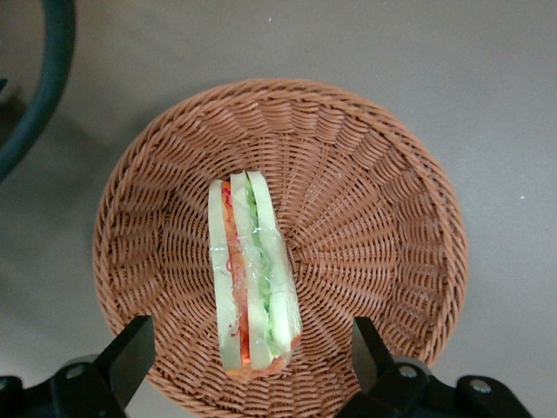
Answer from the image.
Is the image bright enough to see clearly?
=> Yes, the lighting is soft and even enough to see the scene clearly.
Along the approach axis only, how far from the fingertips to the sandwich at (251, 277)? Use millimetres. Just the number.
=> 63
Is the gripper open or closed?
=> The gripper is open, with its two black fingers spread apart.
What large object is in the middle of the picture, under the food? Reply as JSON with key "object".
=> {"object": "round brown wicker basket"}
Give me the side offset to the sandwich at (251, 277), measured from the fingertips. Use millimetres. Just the number. Use signs: + is right.
=> -7
